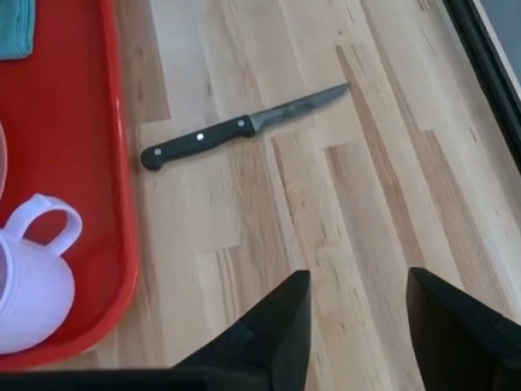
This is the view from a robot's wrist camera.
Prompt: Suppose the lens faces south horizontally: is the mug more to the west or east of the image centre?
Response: east

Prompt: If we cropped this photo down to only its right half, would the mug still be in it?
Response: no

